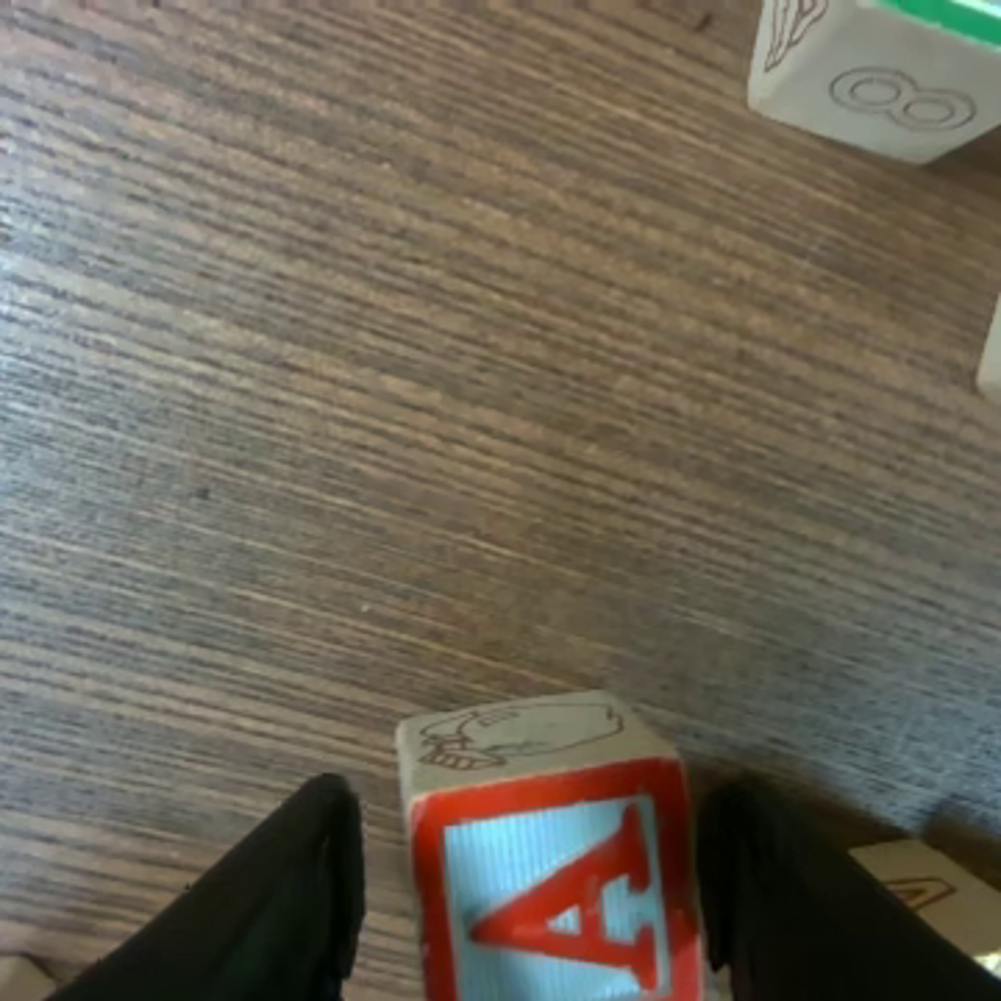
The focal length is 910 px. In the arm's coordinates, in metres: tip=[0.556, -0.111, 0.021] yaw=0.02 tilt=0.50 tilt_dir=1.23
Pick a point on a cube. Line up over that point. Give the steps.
Cube: at (551, 868)
Going straight down, the gripper lands at: (539, 821)
Gap right in the picture ~ 0.001 m
Gap up in the picture ~ -0.003 m
Picture right, in the arm's axes = (cos(yaw), sin(yaw)) = (cos(0.02), sin(0.02)) = (1.000, 0.020)
Picture up, in the arm's axes = (-sin(yaw), cos(yaw)) = (-0.020, 1.000)
Move = gap right * picture right + gap up * picture up = 0.001 * (1.000, 0.020) + (-0.003) * (-0.020, 1.000) = (0.001, -0.003) m
Goal = tip + move = (0.556, -0.111) + (0.001, -0.003) = (0.557, -0.114) m
Distance to move = sqrt(0.001**2 + (-0.003)**2) = 0.003 m
Lined up before the move (within 0.02 m)? 0.003 < 0.02, so yes
